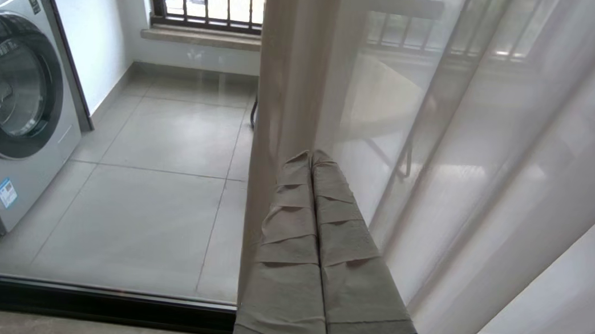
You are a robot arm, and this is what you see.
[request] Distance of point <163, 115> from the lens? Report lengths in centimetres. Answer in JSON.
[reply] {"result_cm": 187.9}
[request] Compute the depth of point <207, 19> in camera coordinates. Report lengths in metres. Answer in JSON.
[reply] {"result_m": 2.123}
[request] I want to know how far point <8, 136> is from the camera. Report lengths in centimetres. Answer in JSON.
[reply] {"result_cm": 115.3}
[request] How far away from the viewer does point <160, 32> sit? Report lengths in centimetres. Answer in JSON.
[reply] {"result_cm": 203.3}
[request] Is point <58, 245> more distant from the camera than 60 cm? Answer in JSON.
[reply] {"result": true}
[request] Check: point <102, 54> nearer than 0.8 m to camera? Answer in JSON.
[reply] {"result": false}
